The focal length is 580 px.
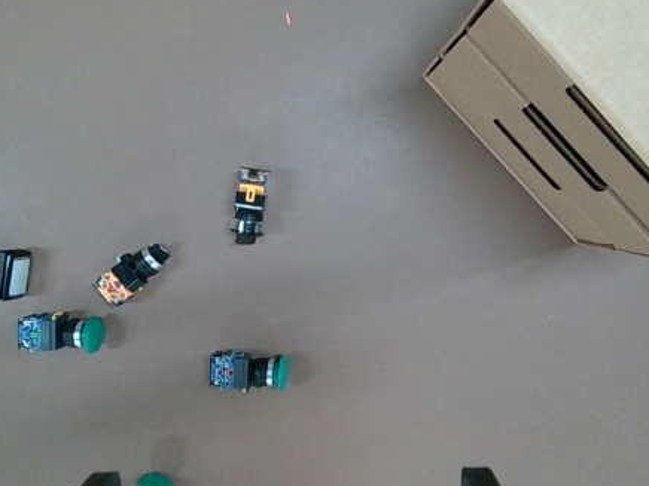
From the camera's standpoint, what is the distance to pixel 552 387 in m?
0.62

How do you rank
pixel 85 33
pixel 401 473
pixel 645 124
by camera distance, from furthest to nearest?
pixel 401 473 > pixel 85 33 > pixel 645 124

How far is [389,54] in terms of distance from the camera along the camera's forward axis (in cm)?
59.3

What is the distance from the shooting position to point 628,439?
62.9cm

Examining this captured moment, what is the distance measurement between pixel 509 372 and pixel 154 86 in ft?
1.58

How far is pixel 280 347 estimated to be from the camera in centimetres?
61.8

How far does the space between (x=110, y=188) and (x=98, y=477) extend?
500mm

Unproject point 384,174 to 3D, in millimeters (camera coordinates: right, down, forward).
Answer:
(63, -71, 604)

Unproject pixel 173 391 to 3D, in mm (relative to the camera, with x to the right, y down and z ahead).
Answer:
(-164, 162, 621)

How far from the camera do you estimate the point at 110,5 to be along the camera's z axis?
58.8 centimetres

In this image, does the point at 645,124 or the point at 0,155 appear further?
the point at 0,155

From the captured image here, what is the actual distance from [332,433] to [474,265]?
0.24 m

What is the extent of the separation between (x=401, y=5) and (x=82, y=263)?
424mm

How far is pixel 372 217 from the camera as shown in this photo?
0.61m

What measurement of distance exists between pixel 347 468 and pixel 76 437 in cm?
30.1

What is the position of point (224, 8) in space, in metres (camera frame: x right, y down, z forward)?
(-0.101, -0.236, 0.588)

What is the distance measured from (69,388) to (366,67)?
1.530 feet

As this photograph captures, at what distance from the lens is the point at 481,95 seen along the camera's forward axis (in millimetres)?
497

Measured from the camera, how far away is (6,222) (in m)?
0.60

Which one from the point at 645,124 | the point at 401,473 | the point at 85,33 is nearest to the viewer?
the point at 645,124

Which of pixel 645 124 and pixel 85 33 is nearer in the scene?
pixel 645 124

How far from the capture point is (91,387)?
0.62 meters
